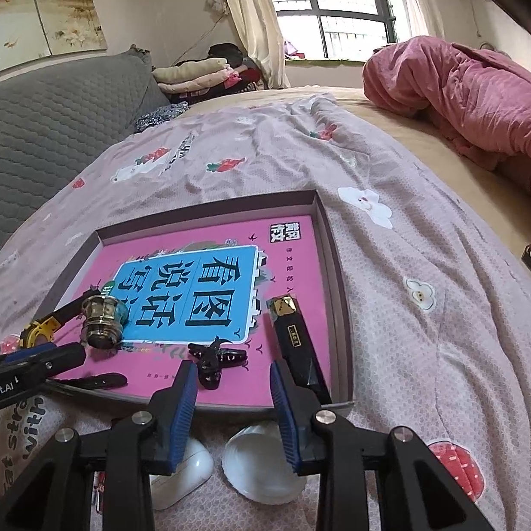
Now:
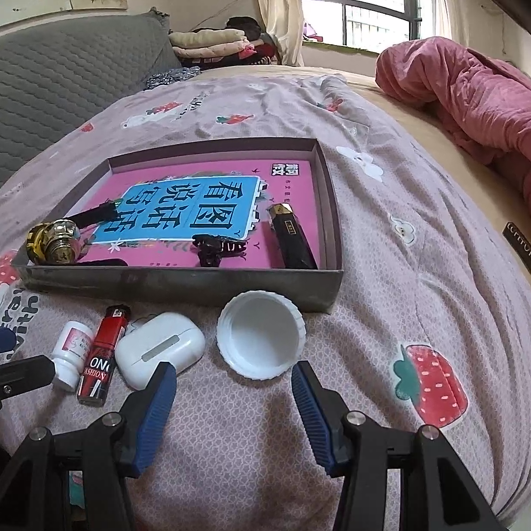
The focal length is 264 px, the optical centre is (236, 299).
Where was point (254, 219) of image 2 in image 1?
[255, 310]
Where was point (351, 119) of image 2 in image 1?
[349, 147]
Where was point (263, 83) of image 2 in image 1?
[252, 116]
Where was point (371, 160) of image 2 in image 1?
[377, 197]
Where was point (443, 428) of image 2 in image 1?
hidden
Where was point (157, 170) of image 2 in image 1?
[147, 242]
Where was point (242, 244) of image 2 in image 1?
[242, 352]
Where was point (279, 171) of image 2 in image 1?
[279, 235]
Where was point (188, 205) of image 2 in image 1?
[182, 293]
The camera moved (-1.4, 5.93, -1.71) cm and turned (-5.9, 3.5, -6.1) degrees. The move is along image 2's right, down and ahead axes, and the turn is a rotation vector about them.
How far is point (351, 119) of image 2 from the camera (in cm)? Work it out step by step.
Match in image 1: (349, 147)
Lens distortion: too large to triangulate
Depth: about 39.3 cm
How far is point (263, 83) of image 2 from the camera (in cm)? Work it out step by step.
Match in image 1: (252, 116)
Lens distortion: too large to triangulate
Depth: about 58.9 cm
